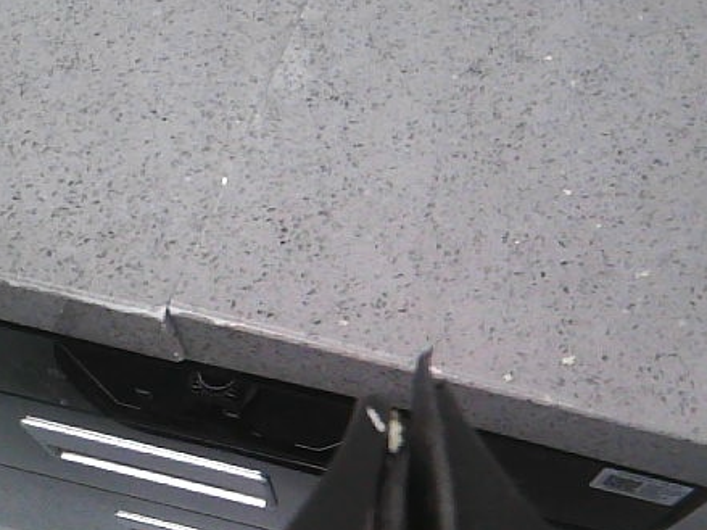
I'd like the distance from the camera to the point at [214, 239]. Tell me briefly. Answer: 29.8 centimetres, roughly.
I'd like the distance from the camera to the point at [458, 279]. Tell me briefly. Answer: 28.9 centimetres, roughly.
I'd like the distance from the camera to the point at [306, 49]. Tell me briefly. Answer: 34.8 centimetres, roughly.
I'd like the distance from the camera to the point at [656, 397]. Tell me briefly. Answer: 26.6 centimetres, roughly.
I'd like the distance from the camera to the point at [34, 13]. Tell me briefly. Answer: 36.4 centimetres, roughly.
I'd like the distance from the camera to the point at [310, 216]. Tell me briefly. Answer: 30.2 centimetres, roughly.
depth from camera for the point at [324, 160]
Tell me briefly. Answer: Close to 31.6 centimetres.
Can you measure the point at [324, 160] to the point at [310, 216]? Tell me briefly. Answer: Just about 2.8 centimetres.
